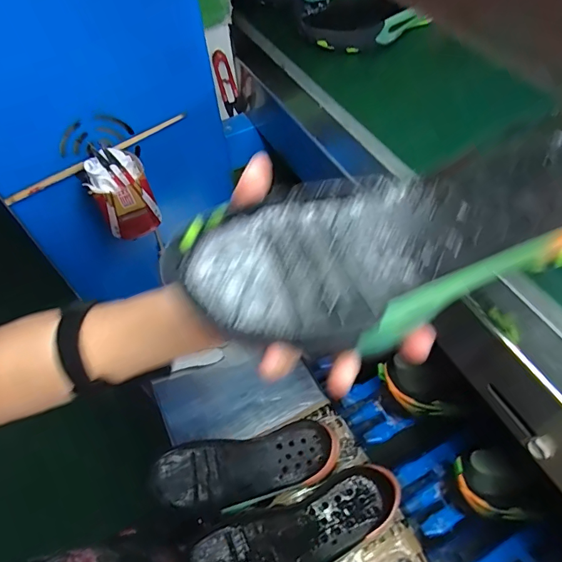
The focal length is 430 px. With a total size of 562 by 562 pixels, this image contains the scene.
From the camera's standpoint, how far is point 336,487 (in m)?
0.574

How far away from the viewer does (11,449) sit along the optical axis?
1.617 ft

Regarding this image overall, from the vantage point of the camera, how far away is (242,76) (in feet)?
1.882

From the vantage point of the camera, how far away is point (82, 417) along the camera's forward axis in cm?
53.9

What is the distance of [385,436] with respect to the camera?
673mm

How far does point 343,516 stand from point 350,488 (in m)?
0.035

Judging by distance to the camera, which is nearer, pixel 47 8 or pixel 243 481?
pixel 47 8

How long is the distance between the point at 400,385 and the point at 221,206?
444 mm

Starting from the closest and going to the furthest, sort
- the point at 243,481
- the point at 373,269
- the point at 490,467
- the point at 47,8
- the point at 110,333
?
the point at 373,269, the point at 110,333, the point at 47,8, the point at 490,467, the point at 243,481

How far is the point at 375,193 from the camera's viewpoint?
0.273 m

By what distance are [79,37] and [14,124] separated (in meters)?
0.155

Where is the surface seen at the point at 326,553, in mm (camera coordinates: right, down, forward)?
(56, 336, 535)

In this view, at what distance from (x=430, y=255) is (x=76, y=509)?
1.740 feet

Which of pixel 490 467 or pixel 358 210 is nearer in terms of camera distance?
pixel 358 210

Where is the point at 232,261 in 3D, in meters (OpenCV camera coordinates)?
(-0.029, -0.011, 0.260)

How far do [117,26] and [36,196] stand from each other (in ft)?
0.710

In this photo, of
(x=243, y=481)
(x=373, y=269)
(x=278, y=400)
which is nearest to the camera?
(x=373, y=269)

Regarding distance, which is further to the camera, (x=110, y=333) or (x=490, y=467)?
(x=490, y=467)

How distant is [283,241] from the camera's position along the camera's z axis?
10.64 inches

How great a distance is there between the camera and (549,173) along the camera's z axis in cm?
27.7

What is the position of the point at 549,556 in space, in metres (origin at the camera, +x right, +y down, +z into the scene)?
(0.344, 0.354, 0.557)

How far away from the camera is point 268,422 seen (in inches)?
25.82

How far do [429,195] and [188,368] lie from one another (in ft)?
1.794
